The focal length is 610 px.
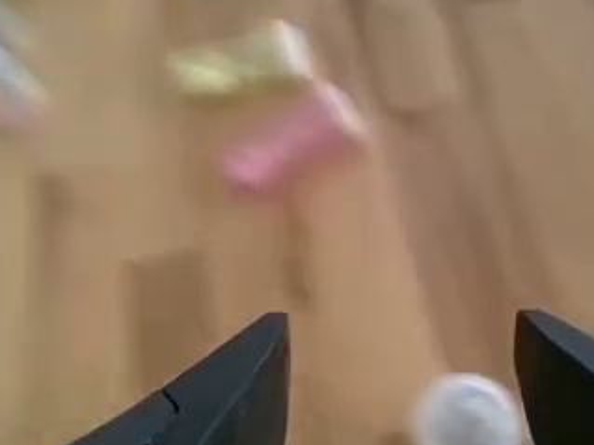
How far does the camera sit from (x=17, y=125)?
1.140 ft

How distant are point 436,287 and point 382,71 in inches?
4.56

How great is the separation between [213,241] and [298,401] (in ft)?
0.282

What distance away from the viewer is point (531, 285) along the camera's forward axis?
0.243 meters

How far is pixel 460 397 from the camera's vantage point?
9.05 inches

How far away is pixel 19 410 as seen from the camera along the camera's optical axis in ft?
0.917

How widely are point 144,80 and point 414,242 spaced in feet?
0.577

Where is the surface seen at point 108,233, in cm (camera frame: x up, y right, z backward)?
(-0.6, -9.1, -30.5)

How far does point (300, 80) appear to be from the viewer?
12.23 inches

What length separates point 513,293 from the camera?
0.799 ft

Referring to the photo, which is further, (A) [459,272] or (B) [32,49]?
(B) [32,49]

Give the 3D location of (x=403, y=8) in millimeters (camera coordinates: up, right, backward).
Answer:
(112, 56, -314)

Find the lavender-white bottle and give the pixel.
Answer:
(466, 427)

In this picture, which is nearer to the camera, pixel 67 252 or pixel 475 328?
pixel 475 328

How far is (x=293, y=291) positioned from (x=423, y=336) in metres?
0.061

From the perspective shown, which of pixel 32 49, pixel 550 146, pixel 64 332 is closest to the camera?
pixel 550 146

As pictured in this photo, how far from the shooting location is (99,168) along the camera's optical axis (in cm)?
32.2

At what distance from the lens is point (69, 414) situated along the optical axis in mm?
273
